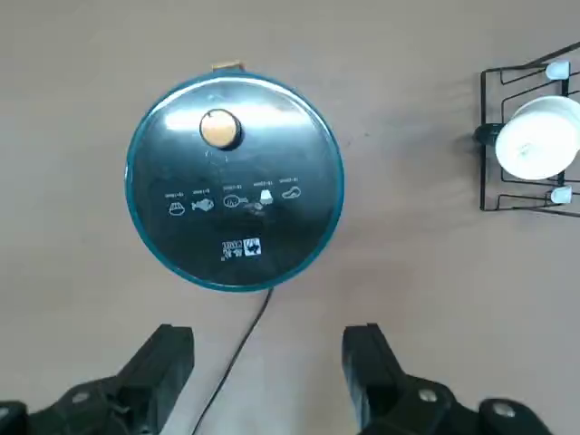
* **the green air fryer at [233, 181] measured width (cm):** 21
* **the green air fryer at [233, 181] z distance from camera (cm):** 33
